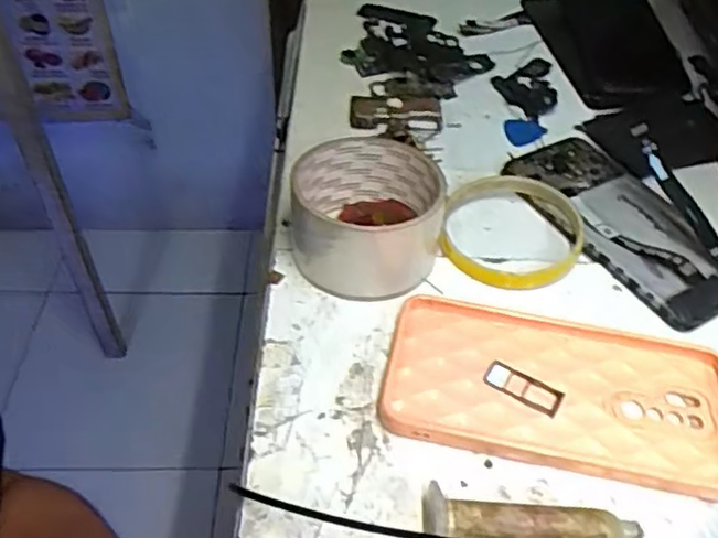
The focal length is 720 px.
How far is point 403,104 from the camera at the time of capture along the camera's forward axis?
0.52 m

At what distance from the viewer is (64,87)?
1.50m

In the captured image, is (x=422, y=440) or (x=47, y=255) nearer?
(x=422, y=440)

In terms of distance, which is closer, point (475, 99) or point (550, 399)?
point (550, 399)

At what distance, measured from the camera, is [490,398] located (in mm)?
347

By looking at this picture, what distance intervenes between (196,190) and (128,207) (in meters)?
0.17

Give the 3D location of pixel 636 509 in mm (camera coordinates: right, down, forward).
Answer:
(121, 105, 310)

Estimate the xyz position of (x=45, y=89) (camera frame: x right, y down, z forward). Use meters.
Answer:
(-0.644, -0.369, 1.501)

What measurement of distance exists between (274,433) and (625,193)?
10.75 inches

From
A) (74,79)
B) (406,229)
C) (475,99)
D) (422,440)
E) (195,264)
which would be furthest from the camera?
(195,264)

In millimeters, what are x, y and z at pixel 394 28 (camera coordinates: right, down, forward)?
(28, -194, 578)

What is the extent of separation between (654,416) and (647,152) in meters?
0.16

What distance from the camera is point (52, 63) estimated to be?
146.7 cm

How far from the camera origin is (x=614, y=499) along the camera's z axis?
31.2cm

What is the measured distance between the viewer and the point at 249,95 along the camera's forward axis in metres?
1.68

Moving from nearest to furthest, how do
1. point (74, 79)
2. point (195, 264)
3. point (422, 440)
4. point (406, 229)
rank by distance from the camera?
point (422, 440), point (406, 229), point (74, 79), point (195, 264)

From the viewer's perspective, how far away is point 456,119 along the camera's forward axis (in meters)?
0.51

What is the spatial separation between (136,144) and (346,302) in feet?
4.70

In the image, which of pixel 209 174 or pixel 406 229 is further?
pixel 209 174

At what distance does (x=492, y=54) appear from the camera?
57.0cm

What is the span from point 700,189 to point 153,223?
1.51m

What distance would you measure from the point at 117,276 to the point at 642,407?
5.724ft

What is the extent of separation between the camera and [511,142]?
0.50 metres
